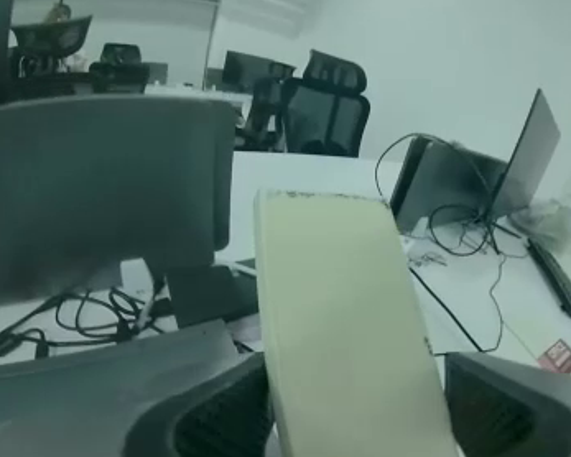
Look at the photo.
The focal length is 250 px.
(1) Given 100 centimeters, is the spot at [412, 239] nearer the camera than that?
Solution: yes
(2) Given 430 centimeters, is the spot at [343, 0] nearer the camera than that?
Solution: yes
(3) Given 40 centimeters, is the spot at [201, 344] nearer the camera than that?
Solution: yes
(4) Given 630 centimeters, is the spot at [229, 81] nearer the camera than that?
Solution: yes
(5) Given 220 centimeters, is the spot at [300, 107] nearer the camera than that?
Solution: yes
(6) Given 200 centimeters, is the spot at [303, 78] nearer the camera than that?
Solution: yes
